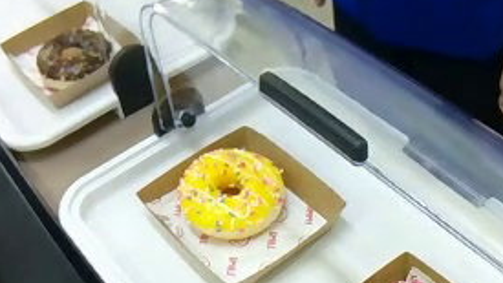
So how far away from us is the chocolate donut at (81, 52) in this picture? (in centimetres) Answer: Roughly 75.8 cm.
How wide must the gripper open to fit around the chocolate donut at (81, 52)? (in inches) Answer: Roughly 3.6 in.
